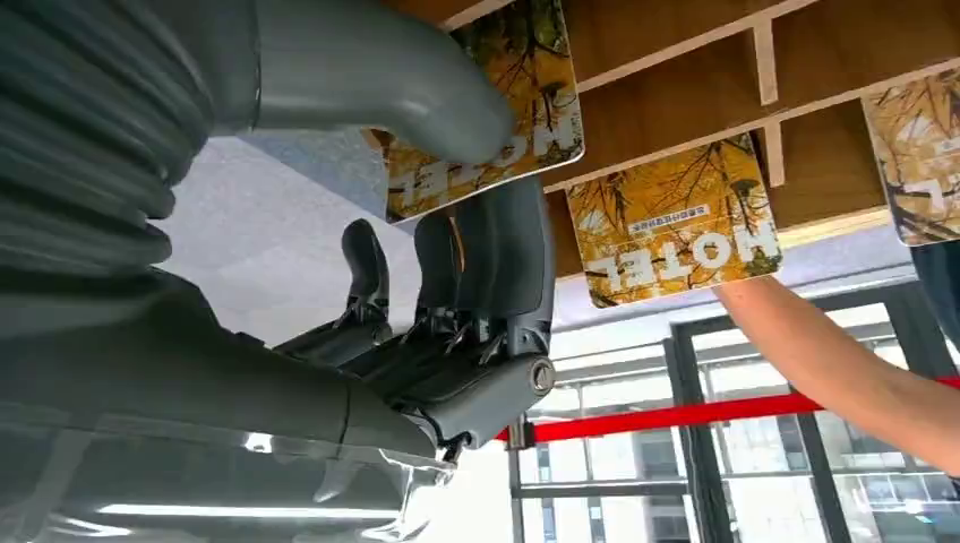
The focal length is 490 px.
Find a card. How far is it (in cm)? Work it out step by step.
Pixel: (675, 229)
Opposite edges: (580, 249), (768, 200)
Apparent size = sqrt((768 - 580)^2 + (249 - 200)^2) = 194 px
Physical size: about 4.9 cm
Depth = focal length * physical size / apparent size = 490 * 4.9 / 194 = 12.4 cm
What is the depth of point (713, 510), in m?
2.200
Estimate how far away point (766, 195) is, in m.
0.123
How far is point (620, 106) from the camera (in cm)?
12.4
